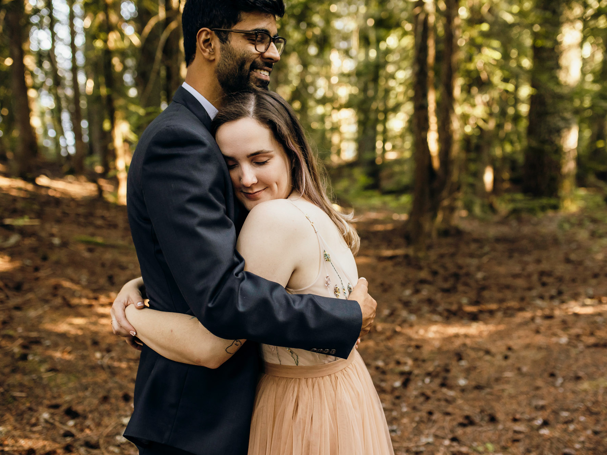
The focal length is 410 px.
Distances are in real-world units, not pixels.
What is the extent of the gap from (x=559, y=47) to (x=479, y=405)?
8.31 meters

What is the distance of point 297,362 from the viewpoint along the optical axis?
1671 mm

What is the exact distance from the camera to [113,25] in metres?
8.73

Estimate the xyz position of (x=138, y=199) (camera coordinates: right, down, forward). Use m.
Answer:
(-0.60, -0.10, 1.51)

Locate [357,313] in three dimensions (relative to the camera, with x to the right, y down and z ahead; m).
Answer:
(0.20, 0.31, 1.48)

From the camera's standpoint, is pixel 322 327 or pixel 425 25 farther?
pixel 425 25

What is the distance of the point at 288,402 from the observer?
1.66m

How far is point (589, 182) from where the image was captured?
12136 millimetres

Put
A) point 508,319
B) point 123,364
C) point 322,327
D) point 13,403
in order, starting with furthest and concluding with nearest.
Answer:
point 508,319, point 123,364, point 13,403, point 322,327

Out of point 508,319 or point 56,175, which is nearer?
point 508,319

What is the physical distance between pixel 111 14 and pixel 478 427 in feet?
31.8

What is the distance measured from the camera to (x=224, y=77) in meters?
1.69

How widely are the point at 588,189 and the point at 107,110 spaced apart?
43.6ft

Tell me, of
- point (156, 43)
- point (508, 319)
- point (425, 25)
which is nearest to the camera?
point (508, 319)

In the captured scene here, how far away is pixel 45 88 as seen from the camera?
65.5 feet

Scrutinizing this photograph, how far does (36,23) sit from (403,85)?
31.8ft

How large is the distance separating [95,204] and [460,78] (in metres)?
8.94

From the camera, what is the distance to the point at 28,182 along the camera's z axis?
36.2 feet

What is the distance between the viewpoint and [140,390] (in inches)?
64.5

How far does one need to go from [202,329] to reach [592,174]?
13480mm

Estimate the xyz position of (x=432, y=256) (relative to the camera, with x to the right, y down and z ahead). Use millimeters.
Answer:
(2580, 575, 8173)

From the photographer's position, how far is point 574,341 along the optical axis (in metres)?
4.93

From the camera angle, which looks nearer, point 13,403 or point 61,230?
point 13,403
